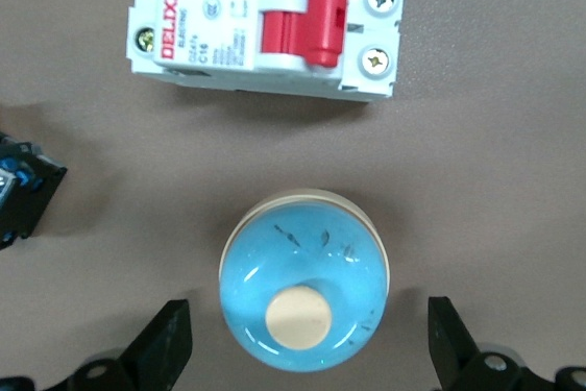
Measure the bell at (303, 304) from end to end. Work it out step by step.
Physical span ≈ 6.2 cm
Endpoints: (303, 190), (303, 371)
Span in pixels = 371 − 190 = 181 px
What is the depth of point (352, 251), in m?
0.131
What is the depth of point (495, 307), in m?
0.167
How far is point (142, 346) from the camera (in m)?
0.116
